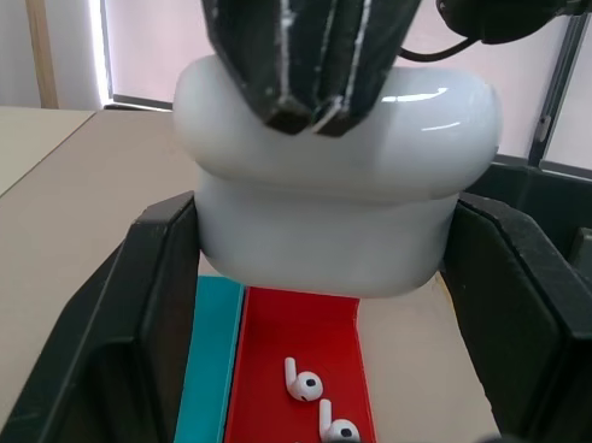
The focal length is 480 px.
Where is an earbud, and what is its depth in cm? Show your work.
Position in the image: (305, 388)
Edges: (285, 379), (318, 379)
Size in the image = 318 - 285 = 33 px
Physical size ≈ 1.8 cm
Distance = focal length × physical size / size in the image = 480 × 1.8 / 33 = 26.2 cm
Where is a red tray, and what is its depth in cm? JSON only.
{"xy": [268, 408], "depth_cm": 24.6}
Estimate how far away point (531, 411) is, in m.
0.06
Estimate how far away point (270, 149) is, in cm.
7.3
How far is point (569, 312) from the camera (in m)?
0.06
